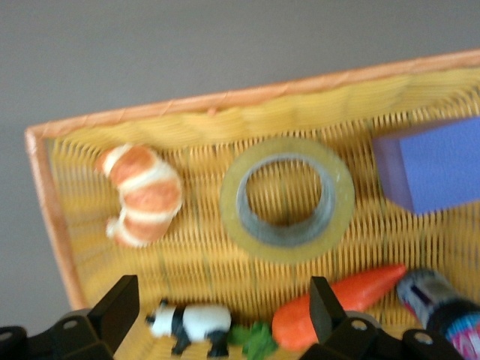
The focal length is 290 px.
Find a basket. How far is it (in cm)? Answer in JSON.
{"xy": [343, 109], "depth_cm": 24.4}
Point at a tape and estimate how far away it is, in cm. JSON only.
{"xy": [301, 241], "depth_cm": 25.9}
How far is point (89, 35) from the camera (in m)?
0.29
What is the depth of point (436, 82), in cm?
20.4
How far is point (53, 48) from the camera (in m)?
0.29
